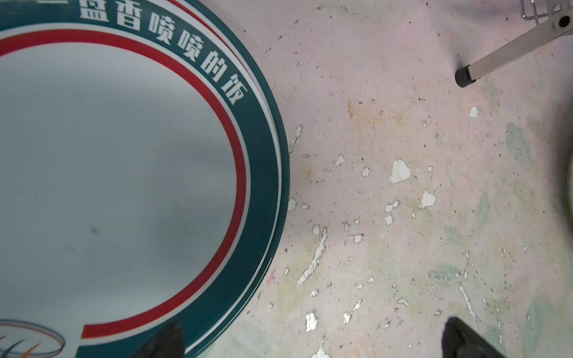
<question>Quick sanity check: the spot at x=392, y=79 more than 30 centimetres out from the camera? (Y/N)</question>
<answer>N</answer>
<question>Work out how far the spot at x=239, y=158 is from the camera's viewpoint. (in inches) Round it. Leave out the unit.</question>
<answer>6</answer>
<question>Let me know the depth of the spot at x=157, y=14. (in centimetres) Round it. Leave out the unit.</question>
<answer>14</answer>
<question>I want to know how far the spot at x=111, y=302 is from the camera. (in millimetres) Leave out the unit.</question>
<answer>147</answer>
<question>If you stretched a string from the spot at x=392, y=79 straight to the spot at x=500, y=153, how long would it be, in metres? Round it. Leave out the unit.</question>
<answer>0.13</answer>
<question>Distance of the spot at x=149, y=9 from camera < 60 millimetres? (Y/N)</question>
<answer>N</answer>
